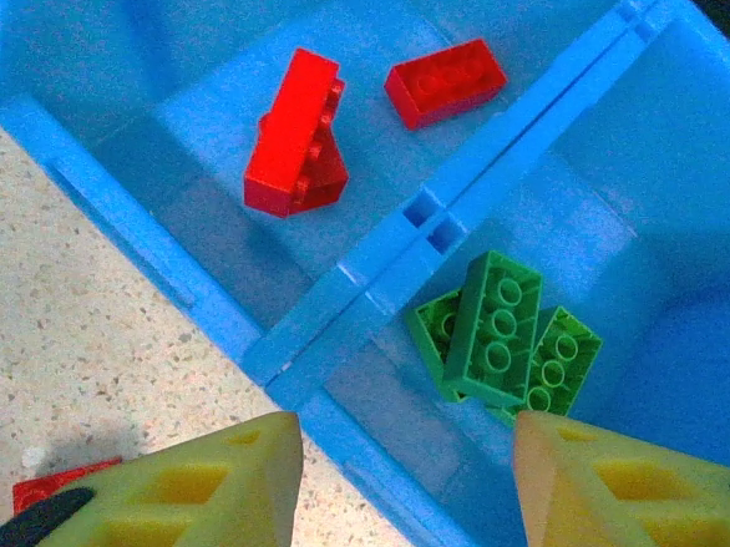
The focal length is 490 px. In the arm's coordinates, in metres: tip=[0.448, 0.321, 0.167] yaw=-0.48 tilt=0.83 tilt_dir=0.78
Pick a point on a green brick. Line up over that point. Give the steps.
Green brick: pixel (488, 363)
Going straight down, the gripper lands at: (327, 428)
Error right in the picture ~ 0.068 m
Error up in the picture ~ 0.024 m
Picture right, in the arm's axes = (cos(yaw), sin(yaw)) = (cos(-0.48), sin(-0.48)) = (0.887, -0.462)
Picture up, in the arm's axes = (-sin(yaw), cos(yaw)) = (0.462, 0.887)
Move = error right * picture right + error up * picture up = 0.068 * (0.887, -0.462) + 0.024 * (0.462, 0.887) = (0.071, -0.010) m
Target = tip + move = (0.448, 0.321) + (0.071, -0.010) = (0.519, 0.311) m
Length of the move = sqrt(0.071**2 + (-0.010)**2) = 0.072 m
Already lined up (within 0.02 m)? 0.072 >= 0.02, so no
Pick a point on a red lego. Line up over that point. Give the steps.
Red lego: pixel (446, 82)
Going straight down, the gripper lands at: (327, 428)
Error right in the picture ~ 0.064 m
Error up in the picture ~ 0.180 m
Picture right, in the arm's axes = (cos(yaw), sin(yaw)) = (cos(-0.48), sin(-0.48)) = (0.887, -0.462)
Picture up, in the arm's axes = (-sin(yaw), cos(yaw)) = (0.462, 0.887)
Move = error right * picture right + error up * picture up = 0.064 * (0.887, -0.462) + 0.180 * (0.462, 0.887) = (0.140, 0.130) m
Target = tip + move = (0.448, 0.321) + (0.140, 0.130) = (0.588, 0.451) m
Length of the move = sqrt(0.140**2 + 0.130**2) = 0.191 m
Already lined up (within 0.02 m)? 0.191 >= 0.02, so no
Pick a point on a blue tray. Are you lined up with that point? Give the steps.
Blue tray: pixel (645, 193)
Going straight down, the gripper lands at: (327, 428)
Error right in the picture ~ 0.185 m
Error up in the picture ~ 0.126 m
Picture right, in the arm's axes = (cos(yaw), sin(yaw)) = (cos(-0.48), sin(-0.48)) = (0.887, -0.462)
Picture up, in the arm's axes = (-sin(yaw), cos(yaw)) = (0.462, 0.887)
Move = error right * picture right + error up * picture up = 0.185 * (0.887, -0.462) + 0.126 * (0.462, 0.887) = (0.222, 0.026) m
Target = tip + move = (0.448, 0.321) + (0.222, 0.026) = (0.670, 0.347) m
Length of the move = sqrt(0.222**2 + 0.026**2) = 0.224 m
Lined up (within 0.02 m)? 0.224 >= 0.02, so no
